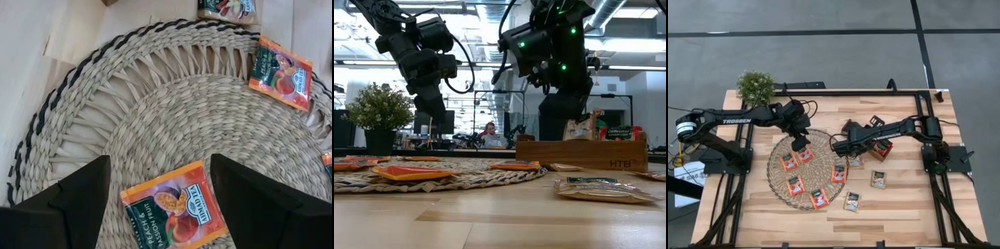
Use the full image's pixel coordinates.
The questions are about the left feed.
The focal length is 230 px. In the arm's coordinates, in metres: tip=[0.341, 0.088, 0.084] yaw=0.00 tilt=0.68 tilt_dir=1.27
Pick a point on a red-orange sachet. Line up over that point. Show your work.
Red-orange sachet: pixel (175, 214)
Spot straight below the gripper: (131, 177)
Gap right in the picture ≈ 0.036 m
Gap up in the picture ≈ -0.030 m
Picture right, in the arm's axes = (cos(yaw), sin(yaw)) = (cos(0.00), sin(0.00)) = (1.000, 0.000)
Picture up, in the arm's axes = (-sin(yaw), cos(yaw)) = (0.000, 1.000)
Move = gap right * picture right + gap up * picture up = 0.036 * (1.000, 0.000) + (-0.030) * (0.000, 1.000) = (0.036, -0.030) m
Goal = tip + move = (0.341, 0.088) + (0.036, -0.030) = (0.377, 0.058) m
Length of the move = sqrt(0.036^2 + (-0.030)^2) = 0.047 m
Already lined up (within 0.02 m)? 0.047 >= 0.02, so no
